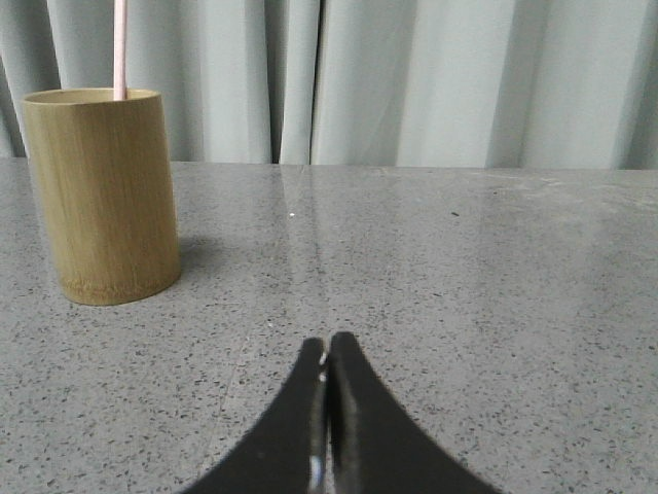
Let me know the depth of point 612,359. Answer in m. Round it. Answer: Estimated at 0.28 m.
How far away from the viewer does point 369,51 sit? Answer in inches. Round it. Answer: It's 25 in away.
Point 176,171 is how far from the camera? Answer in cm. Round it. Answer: Roughly 64 cm.
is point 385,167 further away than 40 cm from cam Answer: Yes
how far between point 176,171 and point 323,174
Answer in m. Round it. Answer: They're about 0.19 m apart.
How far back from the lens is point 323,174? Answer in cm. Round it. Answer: Roughly 63 cm from the viewpoint.
